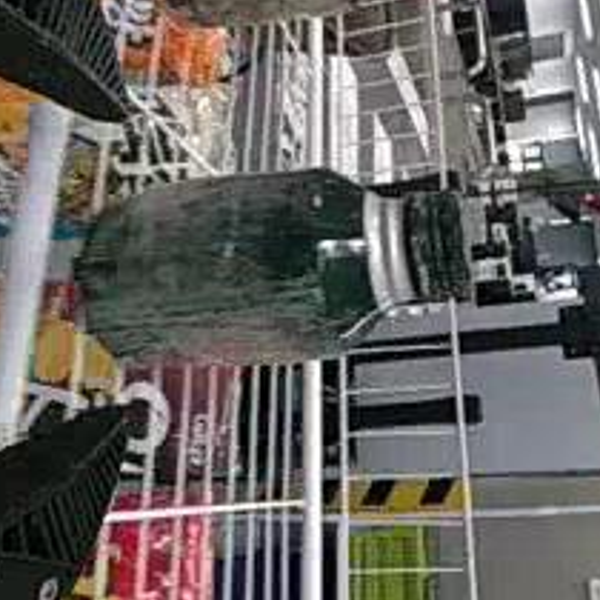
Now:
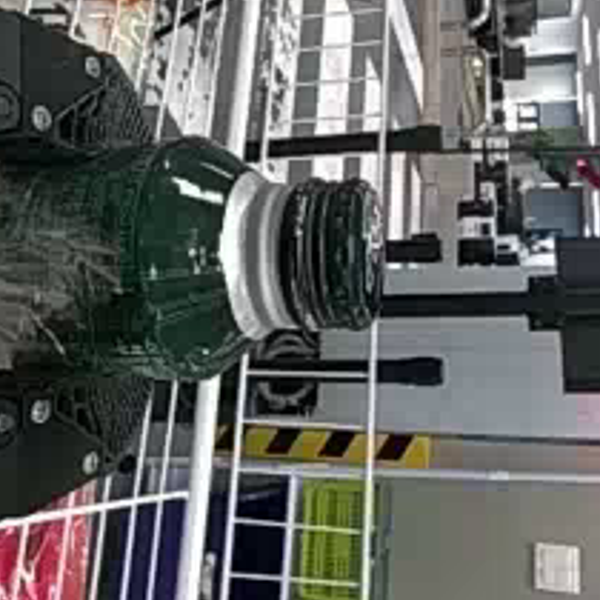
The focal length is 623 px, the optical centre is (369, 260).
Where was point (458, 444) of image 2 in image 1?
[499, 482]
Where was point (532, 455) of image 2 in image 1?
[576, 488]
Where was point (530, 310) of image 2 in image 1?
[562, 340]
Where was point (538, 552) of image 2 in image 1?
[594, 590]
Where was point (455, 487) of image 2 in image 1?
[501, 526]
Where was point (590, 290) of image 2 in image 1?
out of view
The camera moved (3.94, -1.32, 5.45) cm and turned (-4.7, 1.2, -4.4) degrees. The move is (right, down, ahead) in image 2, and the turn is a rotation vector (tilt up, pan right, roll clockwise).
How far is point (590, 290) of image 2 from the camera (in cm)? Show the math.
In image 1: out of view, so can't triangulate
Depth by eye ≈ 120.7 cm
